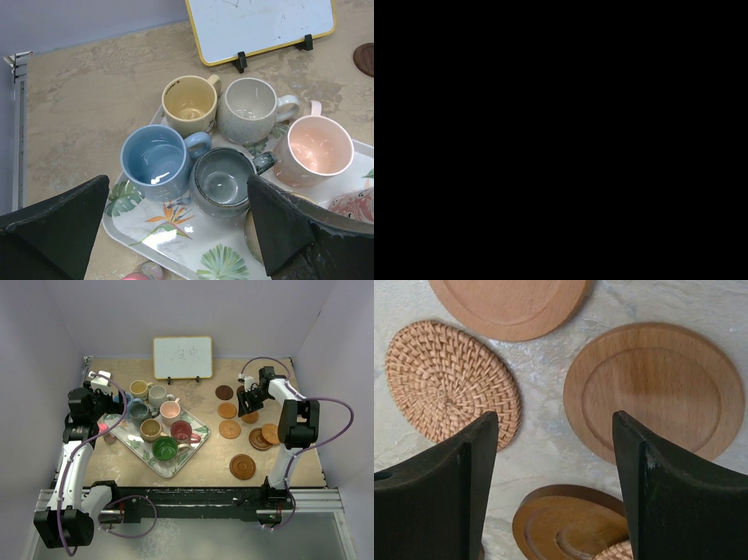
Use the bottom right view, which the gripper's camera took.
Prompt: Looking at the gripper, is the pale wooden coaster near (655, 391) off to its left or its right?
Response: Right

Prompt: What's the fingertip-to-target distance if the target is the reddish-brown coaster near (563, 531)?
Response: 12.5 cm

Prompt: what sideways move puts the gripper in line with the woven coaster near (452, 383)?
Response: Left 6.5 cm

